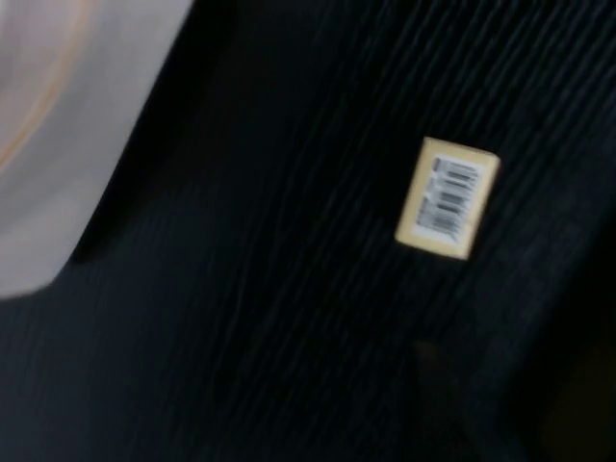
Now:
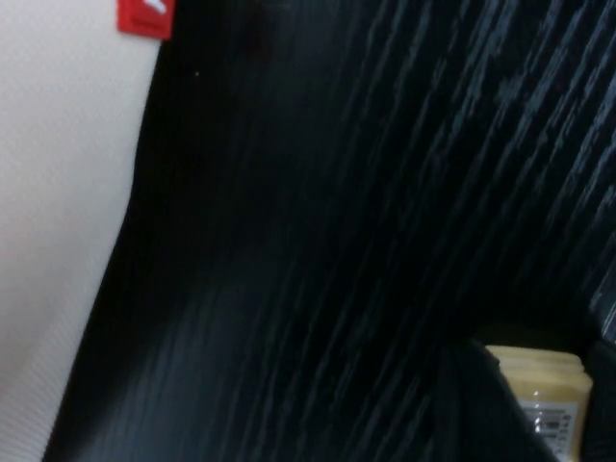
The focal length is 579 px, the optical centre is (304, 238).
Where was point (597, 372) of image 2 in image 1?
on the gripper
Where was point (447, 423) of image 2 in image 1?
on the gripper
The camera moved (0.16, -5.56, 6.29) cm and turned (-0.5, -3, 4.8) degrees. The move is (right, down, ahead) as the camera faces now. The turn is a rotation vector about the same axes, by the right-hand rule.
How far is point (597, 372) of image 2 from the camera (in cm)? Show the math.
Match in image 1: it moves with the camera, so can't triangulate
Depth ~ 10.8 cm
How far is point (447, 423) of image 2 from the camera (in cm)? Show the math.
Match in image 1: it moves with the camera, so can't triangulate
Depth ~ 9.9 cm
